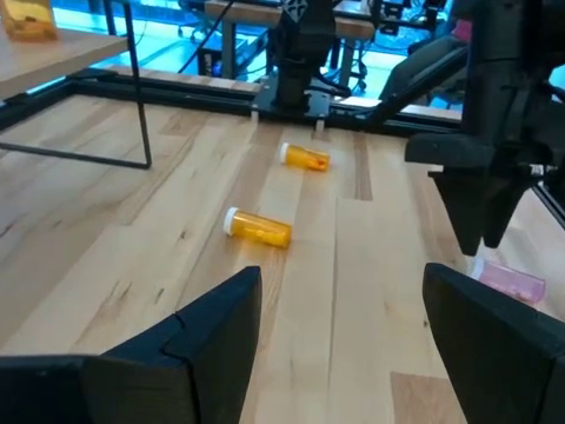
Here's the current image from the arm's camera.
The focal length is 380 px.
### In the actual world, the spot at 172,291 is how far from the spot at 383,167? Answer in cm.
33.8 cm

### Depth estimate for the spot at 72,210, please. Answer in cm.
39.4 cm

### Quick one: depth of the spot at 79,181? Answer in cm.
43.7 cm

### So how far away from us is the spot at 286,171 in this picture? Answer in cm.
49.7 cm

